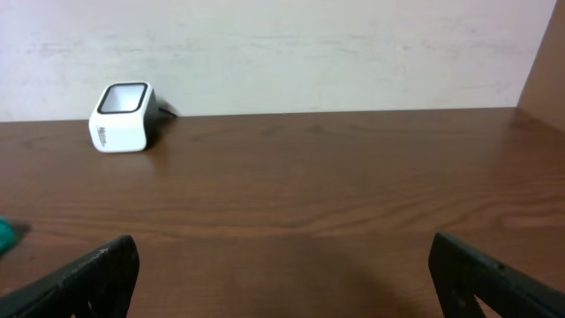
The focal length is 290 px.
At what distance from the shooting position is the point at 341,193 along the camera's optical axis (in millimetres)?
380

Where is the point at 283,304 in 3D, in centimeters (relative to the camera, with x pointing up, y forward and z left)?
(-12.9, 25.1, -0.3)

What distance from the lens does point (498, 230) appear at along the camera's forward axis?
317mm

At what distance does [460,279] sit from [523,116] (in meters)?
0.675

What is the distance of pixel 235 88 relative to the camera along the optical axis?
1.896 ft

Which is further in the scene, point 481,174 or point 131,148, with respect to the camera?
point 131,148

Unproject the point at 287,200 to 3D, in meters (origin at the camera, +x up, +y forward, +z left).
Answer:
(-0.054, 0.370, -0.010)

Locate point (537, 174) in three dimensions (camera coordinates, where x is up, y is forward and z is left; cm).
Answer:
(-2.4, 40.8, -37.0)

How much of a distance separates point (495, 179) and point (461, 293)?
40.3cm

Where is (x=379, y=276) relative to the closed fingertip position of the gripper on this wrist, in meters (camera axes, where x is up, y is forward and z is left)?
(-0.079, 0.177, -0.095)

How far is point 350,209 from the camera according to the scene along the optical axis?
353 millimetres

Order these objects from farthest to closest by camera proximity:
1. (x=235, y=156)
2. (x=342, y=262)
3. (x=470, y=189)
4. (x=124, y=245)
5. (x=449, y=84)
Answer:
(x=449, y=84)
(x=235, y=156)
(x=470, y=189)
(x=342, y=262)
(x=124, y=245)

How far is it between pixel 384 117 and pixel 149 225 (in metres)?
0.471

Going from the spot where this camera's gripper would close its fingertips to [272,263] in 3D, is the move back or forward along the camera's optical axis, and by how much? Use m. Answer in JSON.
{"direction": "forward", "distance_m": 0.193}

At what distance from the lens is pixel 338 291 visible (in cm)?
26.0

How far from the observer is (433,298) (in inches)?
9.92

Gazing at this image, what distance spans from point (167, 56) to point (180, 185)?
281mm

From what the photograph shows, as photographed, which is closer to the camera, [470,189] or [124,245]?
[124,245]

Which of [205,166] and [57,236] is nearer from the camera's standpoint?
[57,236]

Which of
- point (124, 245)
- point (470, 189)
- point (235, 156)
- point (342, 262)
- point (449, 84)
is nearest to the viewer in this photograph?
point (124, 245)

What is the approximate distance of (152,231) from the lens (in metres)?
0.328

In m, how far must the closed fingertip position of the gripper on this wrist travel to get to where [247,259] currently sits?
0.212

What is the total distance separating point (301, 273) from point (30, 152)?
0.514m

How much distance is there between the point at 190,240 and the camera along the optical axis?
0.315 meters

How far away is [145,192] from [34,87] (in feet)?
1.299

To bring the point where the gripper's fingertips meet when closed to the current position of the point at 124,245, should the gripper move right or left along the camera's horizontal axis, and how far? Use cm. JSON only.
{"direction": "left", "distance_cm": 4.7}

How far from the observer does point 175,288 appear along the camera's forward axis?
0.266m
